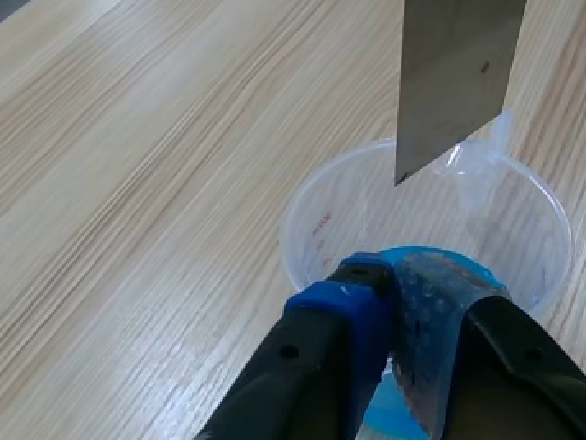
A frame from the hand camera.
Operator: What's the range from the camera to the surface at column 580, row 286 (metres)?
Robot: 0.290 m, roughly.
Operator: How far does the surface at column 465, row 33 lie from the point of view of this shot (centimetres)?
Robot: 15.5 cm or so.
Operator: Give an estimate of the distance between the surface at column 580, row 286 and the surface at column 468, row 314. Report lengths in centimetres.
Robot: The distance is about 21.8 cm.
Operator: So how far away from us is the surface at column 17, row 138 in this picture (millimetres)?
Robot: 414 mm from the camera.
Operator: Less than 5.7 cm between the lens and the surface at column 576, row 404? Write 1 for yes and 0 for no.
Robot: 0
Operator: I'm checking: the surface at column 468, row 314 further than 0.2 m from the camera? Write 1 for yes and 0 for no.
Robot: 0
